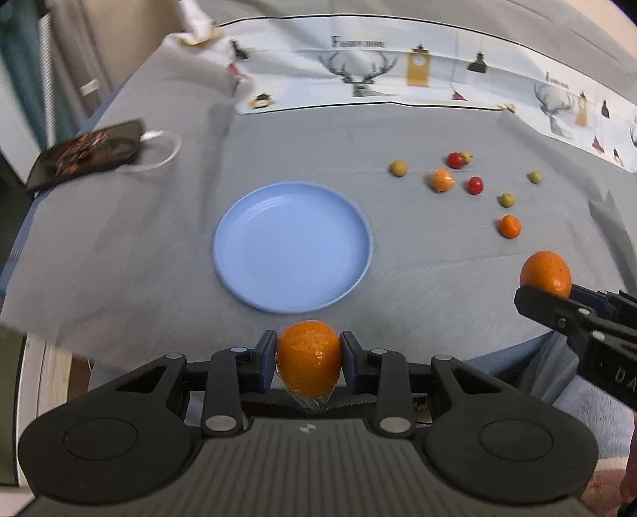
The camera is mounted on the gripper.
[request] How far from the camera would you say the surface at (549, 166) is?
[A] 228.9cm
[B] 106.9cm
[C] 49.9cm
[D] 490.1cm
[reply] C
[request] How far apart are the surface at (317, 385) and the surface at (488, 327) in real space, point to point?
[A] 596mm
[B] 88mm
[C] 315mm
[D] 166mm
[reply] C
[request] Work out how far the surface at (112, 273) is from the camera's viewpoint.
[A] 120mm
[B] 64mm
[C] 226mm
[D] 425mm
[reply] C
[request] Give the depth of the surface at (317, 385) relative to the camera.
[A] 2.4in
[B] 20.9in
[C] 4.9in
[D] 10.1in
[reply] C
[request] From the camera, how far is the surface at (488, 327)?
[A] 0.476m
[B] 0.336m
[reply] B
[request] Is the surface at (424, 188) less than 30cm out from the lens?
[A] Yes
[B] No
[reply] B
